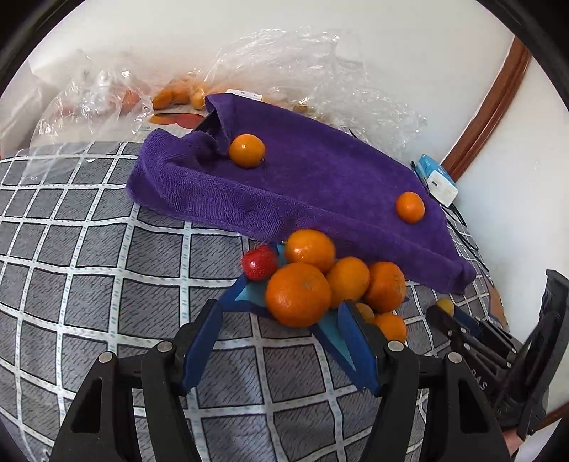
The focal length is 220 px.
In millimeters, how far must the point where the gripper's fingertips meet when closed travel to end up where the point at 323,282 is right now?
29

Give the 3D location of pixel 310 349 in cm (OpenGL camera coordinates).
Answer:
(1.8, -6.4, -12.5)

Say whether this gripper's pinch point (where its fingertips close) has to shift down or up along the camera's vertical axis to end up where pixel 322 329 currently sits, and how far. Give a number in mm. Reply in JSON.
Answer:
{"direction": "down", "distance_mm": 21}

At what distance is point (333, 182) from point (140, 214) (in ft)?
0.670

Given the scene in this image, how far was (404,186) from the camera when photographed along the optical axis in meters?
0.316

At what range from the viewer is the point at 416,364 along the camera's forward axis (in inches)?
2.23

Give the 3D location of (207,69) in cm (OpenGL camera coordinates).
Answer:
(-11.5, 27.8, -24.4)

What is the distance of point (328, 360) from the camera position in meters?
0.123

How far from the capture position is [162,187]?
0.128m

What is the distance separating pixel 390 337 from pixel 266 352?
8.1 cm

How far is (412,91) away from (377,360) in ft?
1.856

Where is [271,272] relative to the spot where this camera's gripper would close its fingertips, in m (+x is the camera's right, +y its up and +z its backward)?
(-0.006, 0.019, -0.003)

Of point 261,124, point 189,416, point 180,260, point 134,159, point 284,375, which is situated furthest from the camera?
point 261,124

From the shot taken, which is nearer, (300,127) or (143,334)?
(143,334)

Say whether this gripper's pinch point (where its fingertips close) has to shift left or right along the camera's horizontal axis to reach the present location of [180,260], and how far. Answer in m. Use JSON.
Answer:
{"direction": "left", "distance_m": 0.064}

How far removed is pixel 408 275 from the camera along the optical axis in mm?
194

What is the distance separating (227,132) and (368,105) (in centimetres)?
28.4

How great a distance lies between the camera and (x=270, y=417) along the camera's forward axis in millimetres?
89

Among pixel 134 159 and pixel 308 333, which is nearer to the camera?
pixel 308 333

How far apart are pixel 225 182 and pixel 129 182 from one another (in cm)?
7.6

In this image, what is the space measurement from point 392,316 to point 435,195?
428 mm

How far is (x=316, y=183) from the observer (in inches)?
8.95

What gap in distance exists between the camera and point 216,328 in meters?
0.098

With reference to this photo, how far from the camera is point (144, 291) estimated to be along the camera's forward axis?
108 millimetres

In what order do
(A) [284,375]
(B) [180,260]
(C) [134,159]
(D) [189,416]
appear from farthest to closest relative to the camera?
(C) [134,159], (B) [180,260], (A) [284,375], (D) [189,416]

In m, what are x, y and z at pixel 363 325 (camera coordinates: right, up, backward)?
(0.035, -0.033, -0.083)

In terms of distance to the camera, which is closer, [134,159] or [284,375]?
[284,375]
